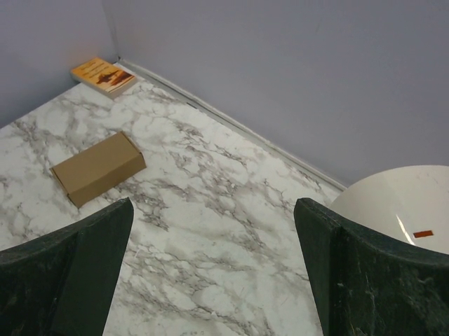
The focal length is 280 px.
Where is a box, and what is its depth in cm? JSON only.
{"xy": [92, 171], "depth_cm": 60.8}
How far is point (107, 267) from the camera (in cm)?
11.6
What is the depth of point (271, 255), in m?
0.58
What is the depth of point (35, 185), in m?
0.64
